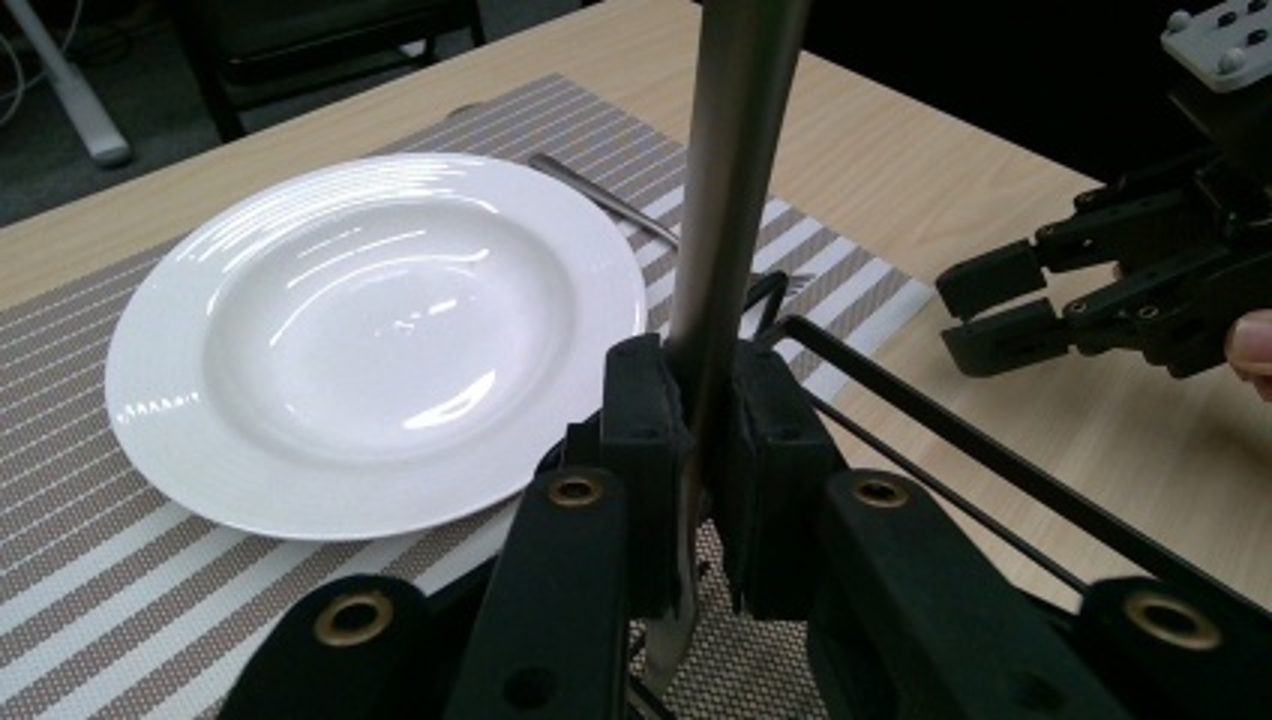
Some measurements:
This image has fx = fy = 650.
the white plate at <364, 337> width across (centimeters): 20.4
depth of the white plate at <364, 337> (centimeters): 29.2
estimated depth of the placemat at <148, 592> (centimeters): 22.5
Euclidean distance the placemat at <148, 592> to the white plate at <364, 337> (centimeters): 12.3
